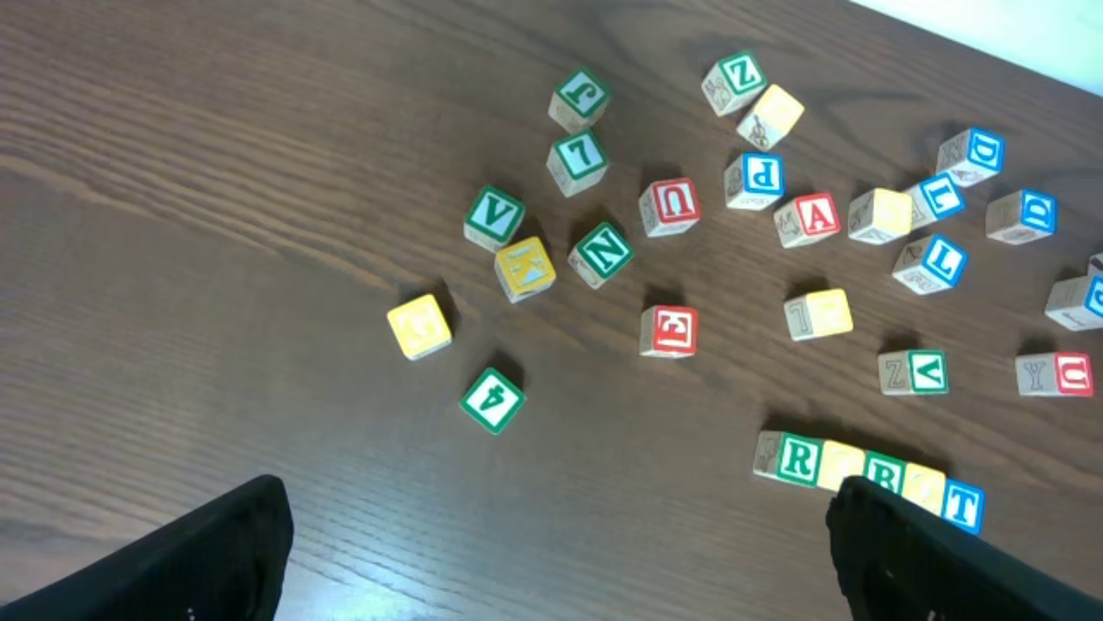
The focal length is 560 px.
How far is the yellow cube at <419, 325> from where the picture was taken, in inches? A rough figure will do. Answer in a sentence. From where the picture was taken, the yellow cube at <419, 325> is about 13 in away.
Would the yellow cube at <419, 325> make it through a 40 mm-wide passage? yes
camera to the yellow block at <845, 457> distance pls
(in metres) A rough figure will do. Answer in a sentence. Relative to the camera, the yellow block at <845, 457> sits at a depth of 0.37 m.
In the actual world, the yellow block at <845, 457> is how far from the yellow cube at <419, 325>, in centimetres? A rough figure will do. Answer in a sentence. The actual distance between the yellow block at <845, 457> and the yellow cube at <419, 325> is close to 29 cm.
